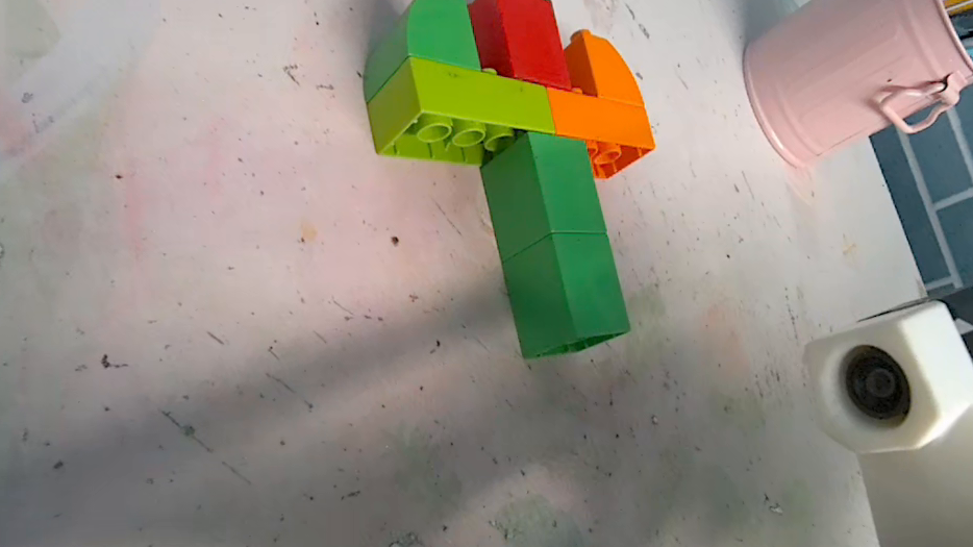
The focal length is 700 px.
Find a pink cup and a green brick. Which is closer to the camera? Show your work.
Pink cup: pixel (862, 61), depth ~ 41.8 cm
Green brick: pixel (542, 196), depth ~ 26.8 cm
Depths: 26.8 < 41.8
Closer: green brick
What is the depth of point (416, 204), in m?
0.266
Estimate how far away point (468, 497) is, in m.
0.252
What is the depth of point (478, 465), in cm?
25.8
